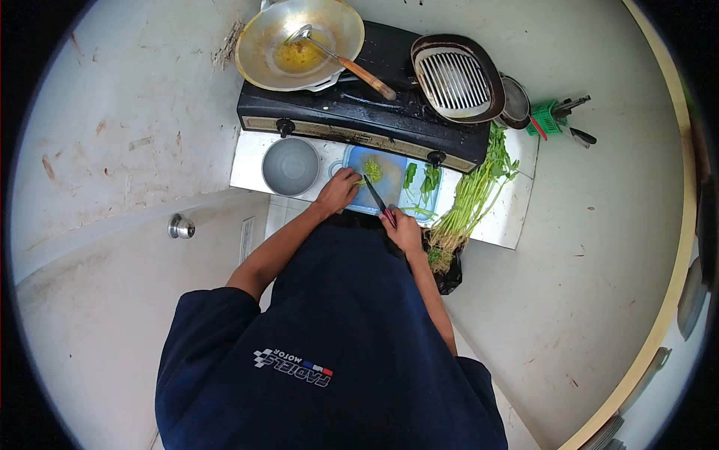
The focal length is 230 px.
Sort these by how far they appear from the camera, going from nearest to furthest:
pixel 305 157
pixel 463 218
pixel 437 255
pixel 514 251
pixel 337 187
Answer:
pixel 337 187, pixel 305 157, pixel 463 218, pixel 514 251, pixel 437 255

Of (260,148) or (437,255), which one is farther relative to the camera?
(437,255)

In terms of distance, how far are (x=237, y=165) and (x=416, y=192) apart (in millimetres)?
572

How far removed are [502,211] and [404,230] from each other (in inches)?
18.23

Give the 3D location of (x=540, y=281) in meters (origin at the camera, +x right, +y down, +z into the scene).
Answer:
(0.635, 0.174, 0.642)

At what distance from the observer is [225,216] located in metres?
0.844

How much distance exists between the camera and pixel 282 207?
5.085 ft

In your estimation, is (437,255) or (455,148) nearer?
(455,148)

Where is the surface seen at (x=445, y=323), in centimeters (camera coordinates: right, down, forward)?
(17.8, 19.8, 46.0)

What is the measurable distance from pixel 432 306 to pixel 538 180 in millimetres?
708

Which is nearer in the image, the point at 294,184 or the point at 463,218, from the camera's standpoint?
the point at 294,184

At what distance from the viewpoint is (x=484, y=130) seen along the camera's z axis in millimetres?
562

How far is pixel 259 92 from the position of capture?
1.524ft

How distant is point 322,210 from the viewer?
55.9 centimetres

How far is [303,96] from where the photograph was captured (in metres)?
0.480

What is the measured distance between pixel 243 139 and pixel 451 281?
3.856 feet

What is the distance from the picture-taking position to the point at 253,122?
526 millimetres

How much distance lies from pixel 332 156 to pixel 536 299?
33.58 inches

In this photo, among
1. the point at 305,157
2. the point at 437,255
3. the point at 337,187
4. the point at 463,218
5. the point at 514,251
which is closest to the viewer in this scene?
the point at 337,187

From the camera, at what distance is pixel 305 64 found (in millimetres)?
441

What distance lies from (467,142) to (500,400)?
87.0cm

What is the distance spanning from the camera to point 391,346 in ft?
0.878

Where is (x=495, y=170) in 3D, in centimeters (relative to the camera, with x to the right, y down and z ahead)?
(46.2, -22.4, 70.0)
